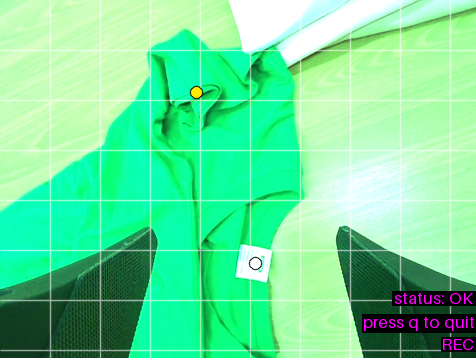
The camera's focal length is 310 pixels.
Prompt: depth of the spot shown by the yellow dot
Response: About 0.284 m.

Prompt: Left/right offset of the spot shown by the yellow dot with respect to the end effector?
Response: Left 0.048 m.

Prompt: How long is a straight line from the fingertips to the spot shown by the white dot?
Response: About 0.146 m.

